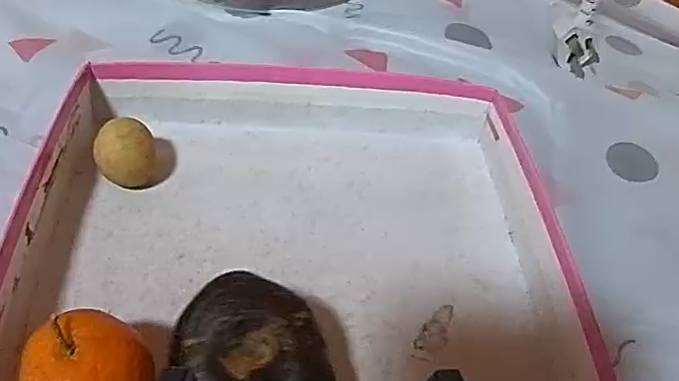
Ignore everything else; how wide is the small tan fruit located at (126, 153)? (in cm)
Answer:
approximately 2.5 cm
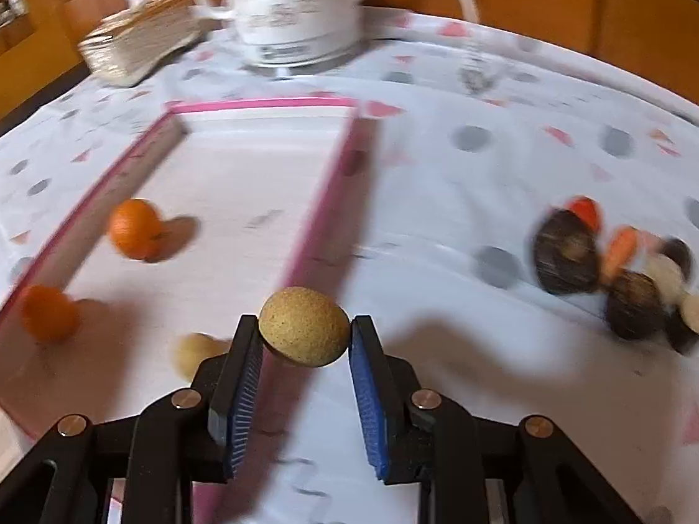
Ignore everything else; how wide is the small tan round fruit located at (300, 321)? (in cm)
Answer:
approximately 2.9 cm
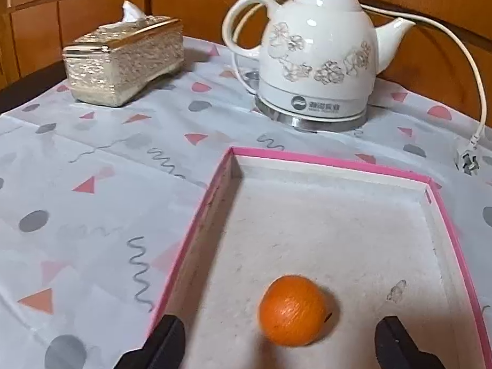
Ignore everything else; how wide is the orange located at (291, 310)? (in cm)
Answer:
approximately 3.4 cm
